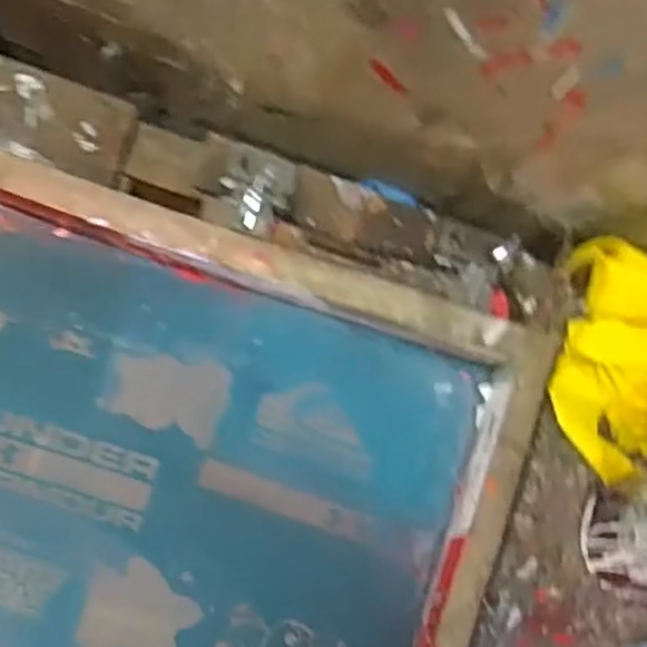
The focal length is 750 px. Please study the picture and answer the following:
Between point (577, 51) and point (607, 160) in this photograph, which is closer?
point (577, 51)

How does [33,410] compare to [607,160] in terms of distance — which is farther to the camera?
[607,160]

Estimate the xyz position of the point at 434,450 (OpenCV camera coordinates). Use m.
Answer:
(0.092, 0.112, 0.675)

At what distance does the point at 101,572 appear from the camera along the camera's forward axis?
57.0cm

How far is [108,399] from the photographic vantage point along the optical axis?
2.001ft

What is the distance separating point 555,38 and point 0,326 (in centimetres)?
43.8

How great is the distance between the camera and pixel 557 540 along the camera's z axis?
27.49 inches

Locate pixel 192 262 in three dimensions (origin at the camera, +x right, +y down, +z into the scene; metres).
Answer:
(-0.111, -0.049, 0.639)

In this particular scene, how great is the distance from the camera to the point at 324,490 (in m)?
0.65

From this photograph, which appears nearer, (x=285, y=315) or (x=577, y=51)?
(x=577, y=51)

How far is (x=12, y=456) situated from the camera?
22.55 inches

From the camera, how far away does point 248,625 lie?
0.60m

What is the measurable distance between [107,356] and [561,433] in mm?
403

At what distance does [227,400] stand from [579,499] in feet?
1.06

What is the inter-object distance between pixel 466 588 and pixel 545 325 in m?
0.25

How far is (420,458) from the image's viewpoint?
67.0cm

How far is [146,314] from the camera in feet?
2.06

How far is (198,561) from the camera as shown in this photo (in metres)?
0.60

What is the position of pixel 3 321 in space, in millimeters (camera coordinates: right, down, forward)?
(-265, -6, 602)

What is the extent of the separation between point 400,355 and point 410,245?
0.10 meters

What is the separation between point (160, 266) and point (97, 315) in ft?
0.22
